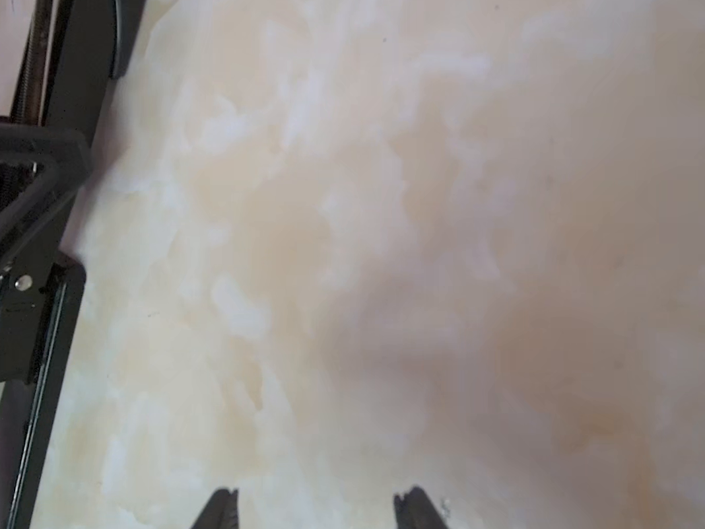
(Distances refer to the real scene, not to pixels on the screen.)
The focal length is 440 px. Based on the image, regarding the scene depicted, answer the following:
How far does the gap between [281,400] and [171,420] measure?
0.160 ft

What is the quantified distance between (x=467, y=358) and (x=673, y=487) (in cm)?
4.6

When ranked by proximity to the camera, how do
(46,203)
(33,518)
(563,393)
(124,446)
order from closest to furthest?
1. (563,393)
2. (46,203)
3. (124,446)
4. (33,518)

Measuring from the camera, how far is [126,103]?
167mm

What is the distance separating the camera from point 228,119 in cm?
14.7

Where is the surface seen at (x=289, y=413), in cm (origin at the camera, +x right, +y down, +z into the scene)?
(-2.0, 4.3, 13.7)

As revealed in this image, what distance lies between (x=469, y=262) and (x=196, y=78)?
111 millimetres

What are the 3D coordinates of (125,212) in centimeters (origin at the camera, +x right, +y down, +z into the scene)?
(-9.0, -1.9, 16.7)

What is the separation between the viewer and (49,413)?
0.598 ft

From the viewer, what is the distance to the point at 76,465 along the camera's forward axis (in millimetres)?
178

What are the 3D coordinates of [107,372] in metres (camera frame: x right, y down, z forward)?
(-0.099, 0.040, 0.170)

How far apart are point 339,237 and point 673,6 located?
0.089 meters

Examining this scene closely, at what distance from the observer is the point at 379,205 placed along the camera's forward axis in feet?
0.411

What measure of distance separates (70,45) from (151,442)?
13.7 cm

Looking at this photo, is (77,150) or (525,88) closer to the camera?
(525,88)

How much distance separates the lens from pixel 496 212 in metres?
0.113

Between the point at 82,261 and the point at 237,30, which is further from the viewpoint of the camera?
the point at 82,261

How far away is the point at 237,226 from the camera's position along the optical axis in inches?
5.71

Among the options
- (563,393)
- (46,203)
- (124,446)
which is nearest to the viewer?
(563,393)

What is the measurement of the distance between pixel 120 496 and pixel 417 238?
14.9 centimetres

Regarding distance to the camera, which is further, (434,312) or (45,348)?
(45,348)

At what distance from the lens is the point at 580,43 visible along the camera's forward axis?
0.348ft

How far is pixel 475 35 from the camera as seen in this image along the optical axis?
4.53 inches
